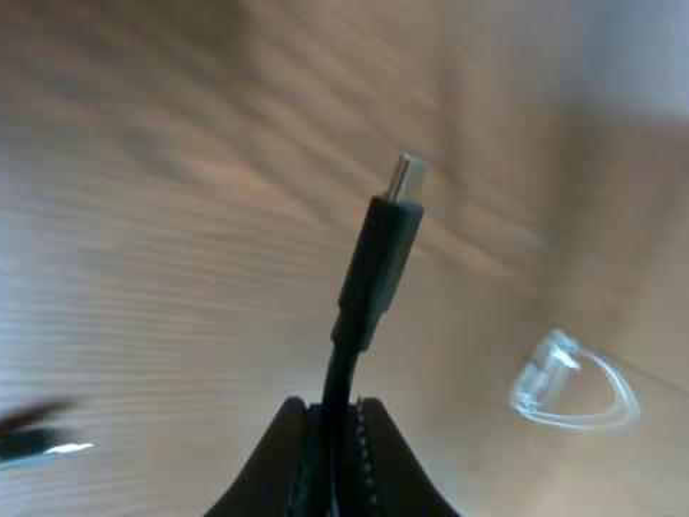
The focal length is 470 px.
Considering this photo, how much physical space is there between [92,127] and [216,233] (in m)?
0.060

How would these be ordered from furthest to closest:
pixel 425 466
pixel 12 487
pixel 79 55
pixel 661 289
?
pixel 661 289 → pixel 425 466 → pixel 12 487 → pixel 79 55

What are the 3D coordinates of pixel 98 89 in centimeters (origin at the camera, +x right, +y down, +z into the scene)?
(-7.5, -5.1, 13.9)

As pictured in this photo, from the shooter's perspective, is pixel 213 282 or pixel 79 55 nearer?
pixel 79 55

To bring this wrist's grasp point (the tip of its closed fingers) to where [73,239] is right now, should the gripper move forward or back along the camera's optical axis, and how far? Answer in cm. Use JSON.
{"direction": "forward", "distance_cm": 5.4}

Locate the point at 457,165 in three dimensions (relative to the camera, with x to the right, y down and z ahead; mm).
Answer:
(69, -57, 289)

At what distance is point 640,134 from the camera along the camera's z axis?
0.514 meters

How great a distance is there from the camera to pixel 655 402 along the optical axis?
0.742 meters

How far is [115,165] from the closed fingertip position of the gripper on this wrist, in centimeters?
11.1

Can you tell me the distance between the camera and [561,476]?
2.642 ft

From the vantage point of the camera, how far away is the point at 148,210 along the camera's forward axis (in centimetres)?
16.3

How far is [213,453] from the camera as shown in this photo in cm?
23.1

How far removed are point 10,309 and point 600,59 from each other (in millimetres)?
426

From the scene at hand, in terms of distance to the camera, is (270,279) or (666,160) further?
(666,160)

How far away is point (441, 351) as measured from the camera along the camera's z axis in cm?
36.6

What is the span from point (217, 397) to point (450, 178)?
0.183 m

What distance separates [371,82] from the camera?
0.214 meters

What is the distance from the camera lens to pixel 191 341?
197mm

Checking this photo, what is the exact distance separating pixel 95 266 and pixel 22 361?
39 mm

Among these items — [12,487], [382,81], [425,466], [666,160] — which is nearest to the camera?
[12,487]

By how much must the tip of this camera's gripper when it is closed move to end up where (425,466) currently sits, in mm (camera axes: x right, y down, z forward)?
(78, 158, 336)

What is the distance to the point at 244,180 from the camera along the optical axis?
186mm

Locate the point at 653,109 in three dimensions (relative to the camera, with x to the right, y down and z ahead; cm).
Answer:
(33.8, -16.3, 51.4)

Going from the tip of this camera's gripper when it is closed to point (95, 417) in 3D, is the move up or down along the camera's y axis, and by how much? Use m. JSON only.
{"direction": "down", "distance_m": 0.028}

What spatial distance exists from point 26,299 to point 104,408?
57 millimetres

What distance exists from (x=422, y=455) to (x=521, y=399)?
0.205m

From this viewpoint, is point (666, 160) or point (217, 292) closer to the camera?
point (217, 292)
